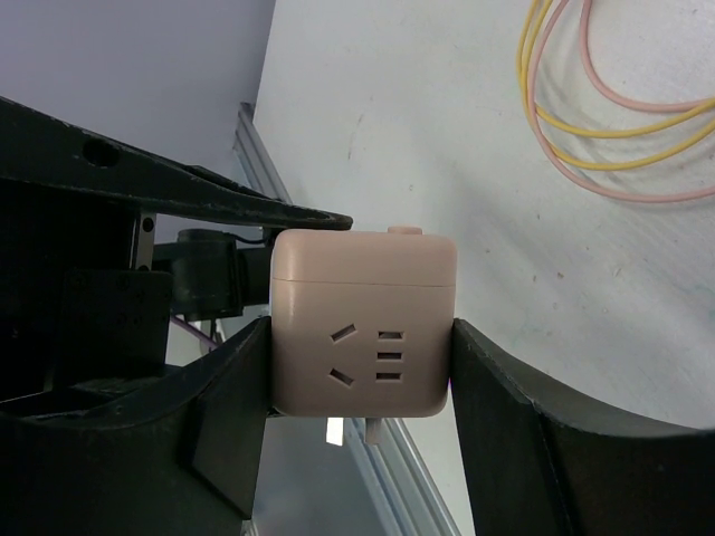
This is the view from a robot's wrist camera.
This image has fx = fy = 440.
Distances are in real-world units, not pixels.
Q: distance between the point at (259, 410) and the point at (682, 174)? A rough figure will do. 7 inches
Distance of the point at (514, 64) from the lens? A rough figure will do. 9 inches
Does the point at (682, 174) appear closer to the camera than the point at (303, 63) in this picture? Yes
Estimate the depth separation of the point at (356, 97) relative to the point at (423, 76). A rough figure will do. 3 inches
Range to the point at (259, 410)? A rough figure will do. 5 inches
